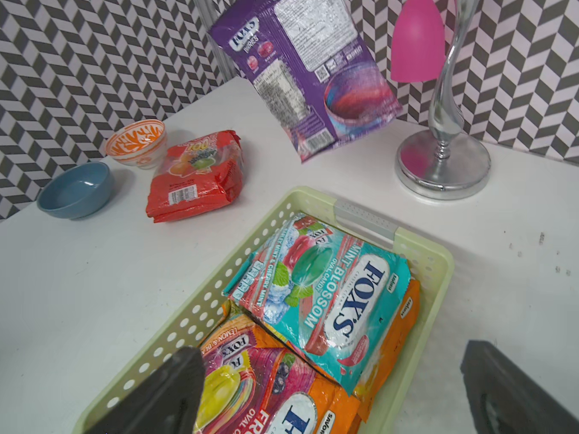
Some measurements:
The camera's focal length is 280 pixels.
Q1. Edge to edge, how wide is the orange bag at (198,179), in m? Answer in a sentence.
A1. The width across the orange bag at (198,179) works out to 0.15 m.

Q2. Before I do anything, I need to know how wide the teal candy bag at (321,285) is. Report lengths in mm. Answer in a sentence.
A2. The estimated width of the teal candy bag at (321,285) is 156 mm.

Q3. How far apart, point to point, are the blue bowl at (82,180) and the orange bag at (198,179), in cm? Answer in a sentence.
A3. The 3D distance between the blue bowl at (82,180) and the orange bag at (198,179) comes to 30 cm.

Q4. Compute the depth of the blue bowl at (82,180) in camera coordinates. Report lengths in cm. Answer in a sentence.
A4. The blue bowl at (82,180) appears at a camera distance of 57 cm.

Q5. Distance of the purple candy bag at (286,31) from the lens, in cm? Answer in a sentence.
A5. The estimated depth of the purple candy bag at (286,31) from the camera is 31 cm.

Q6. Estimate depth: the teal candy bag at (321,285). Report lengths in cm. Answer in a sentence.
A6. The estimated depth of the teal candy bag at (321,285) from the camera is 29 cm.

